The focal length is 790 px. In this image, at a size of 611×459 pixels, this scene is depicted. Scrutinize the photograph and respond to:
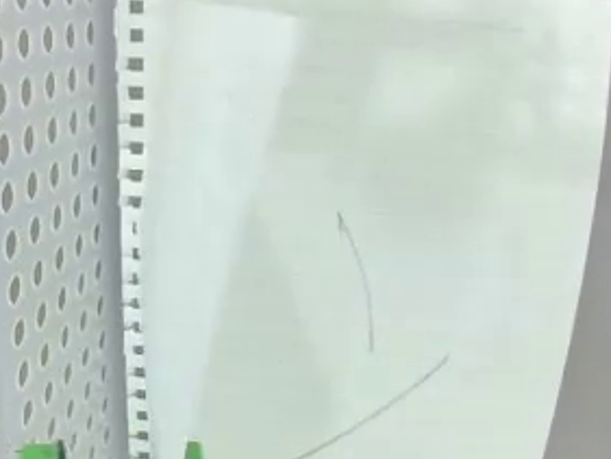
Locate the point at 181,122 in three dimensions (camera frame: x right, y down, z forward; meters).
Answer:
(-0.035, -0.031, 0.227)

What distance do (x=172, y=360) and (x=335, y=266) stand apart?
0.062 meters

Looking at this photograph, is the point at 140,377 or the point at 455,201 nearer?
the point at 455,201

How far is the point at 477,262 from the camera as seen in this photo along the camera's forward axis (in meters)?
0.229

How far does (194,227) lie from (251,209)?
0.060ft

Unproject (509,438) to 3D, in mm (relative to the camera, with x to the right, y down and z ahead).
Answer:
(67, 65, 244)

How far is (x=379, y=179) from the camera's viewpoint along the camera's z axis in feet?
0.741

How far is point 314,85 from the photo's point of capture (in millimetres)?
220

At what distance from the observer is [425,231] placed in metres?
0.228

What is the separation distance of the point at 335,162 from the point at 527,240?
0.060 m

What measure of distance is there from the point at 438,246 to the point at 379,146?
3.4 centimetres

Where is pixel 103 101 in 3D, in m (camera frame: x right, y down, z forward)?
(-0.058, -0.038, 0.224)

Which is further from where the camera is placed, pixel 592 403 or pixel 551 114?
pixel 592 403

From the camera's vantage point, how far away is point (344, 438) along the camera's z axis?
0.252 meters

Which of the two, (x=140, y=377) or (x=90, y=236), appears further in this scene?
(x=140, y=377)

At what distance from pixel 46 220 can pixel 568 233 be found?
0.146 metres

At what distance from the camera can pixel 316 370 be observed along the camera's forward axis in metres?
0.246

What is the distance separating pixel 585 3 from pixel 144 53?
0.125 metres

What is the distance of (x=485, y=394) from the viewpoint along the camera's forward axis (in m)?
0.240

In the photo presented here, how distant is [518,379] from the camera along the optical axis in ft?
0.778

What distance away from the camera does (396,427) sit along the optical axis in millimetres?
248
